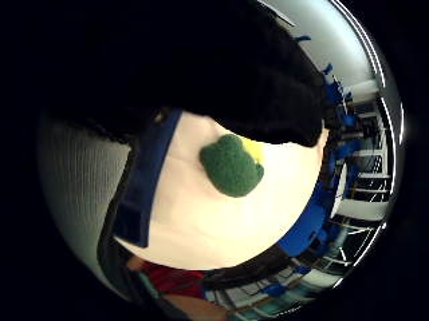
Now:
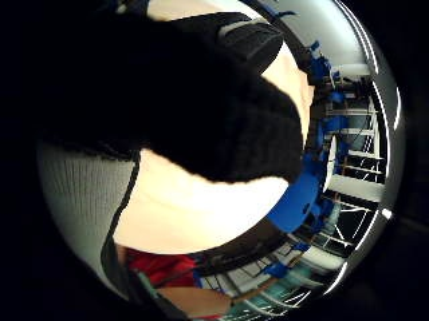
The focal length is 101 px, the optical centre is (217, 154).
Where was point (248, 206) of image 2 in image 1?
[265, 236]
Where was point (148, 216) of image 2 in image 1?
[195, 244]
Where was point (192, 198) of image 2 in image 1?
[230, 232]
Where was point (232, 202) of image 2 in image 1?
[255, 234]
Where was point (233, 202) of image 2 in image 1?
[256, 233]
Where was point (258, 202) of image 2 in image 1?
[272, 233]
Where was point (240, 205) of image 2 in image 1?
[260, 235]
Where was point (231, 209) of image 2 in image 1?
[253, 238]
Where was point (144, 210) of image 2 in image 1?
[194, 241]
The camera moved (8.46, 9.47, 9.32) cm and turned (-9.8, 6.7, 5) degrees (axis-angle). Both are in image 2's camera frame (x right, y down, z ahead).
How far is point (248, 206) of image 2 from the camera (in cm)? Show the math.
Match in image 1: (265, 236)
Lens distortion: too large to triangulate
Depth by eye ≈ 30.7 cm
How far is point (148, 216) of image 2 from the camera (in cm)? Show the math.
Match in image 1: (195, 244)
Lens distortion: too large to triangulate
Depth by eye ≈ 17.6 cm
